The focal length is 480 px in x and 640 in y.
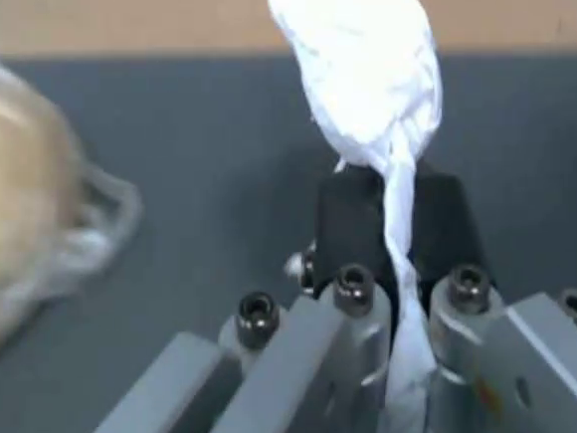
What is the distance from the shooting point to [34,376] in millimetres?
156

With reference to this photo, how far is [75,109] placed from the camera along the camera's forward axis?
0.24 meters

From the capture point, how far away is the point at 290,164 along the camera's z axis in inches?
7.61

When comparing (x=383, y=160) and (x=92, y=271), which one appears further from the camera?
(x=92, y=271)

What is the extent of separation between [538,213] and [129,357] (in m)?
0.14

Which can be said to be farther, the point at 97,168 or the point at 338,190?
the point at 97,168

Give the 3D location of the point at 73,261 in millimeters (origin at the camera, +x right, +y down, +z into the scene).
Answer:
(-72, 11, 172)

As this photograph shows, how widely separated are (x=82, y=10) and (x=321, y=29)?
0.23m

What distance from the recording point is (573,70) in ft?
0.67

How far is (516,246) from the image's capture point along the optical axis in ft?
0.51

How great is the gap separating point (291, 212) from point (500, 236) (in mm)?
74

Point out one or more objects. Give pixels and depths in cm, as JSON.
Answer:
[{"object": "crumpled white tissue", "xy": [357, 44], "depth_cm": 12.0}]

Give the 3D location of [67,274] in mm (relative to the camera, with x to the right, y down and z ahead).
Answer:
(-73, 14, 171)

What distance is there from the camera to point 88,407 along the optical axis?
5.79 inches

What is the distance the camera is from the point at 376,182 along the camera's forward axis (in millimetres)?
123

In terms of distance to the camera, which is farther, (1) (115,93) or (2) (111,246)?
(1) (115,93)

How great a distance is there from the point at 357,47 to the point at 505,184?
0.08m

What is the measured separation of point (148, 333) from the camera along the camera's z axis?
0.16 m
